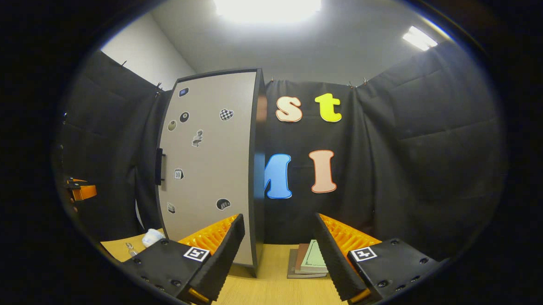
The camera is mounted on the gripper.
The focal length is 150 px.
**So how far away from us is pixel column 374, row 147 in this picture? I need it in centimetres.**
About 74.4 cm.

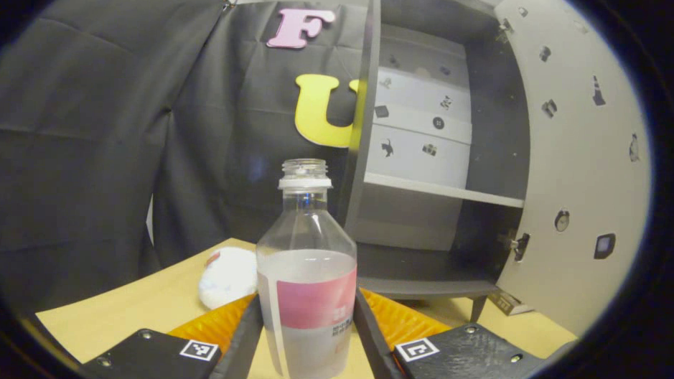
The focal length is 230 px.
**So how far away from us is pixel column 143, row 193 in this picture? I need it in centimetres.**
About 65.3 cm.

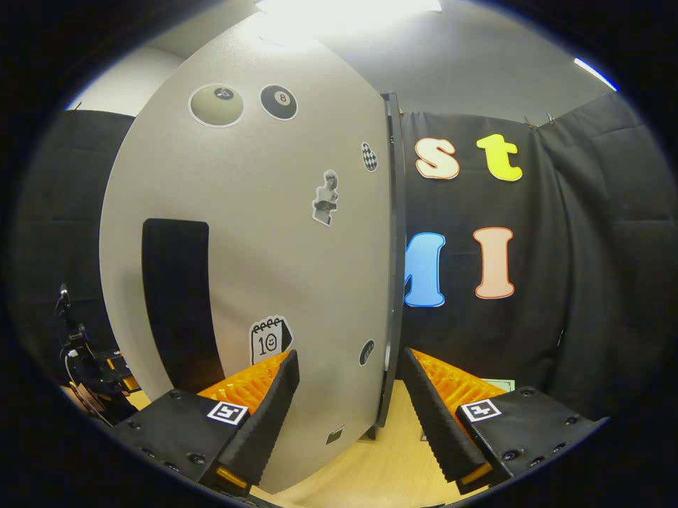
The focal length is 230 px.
**So how far away from us is pixel column 409, row 163 in this picture? I need it in centimetres.**
About 77.1 cm.

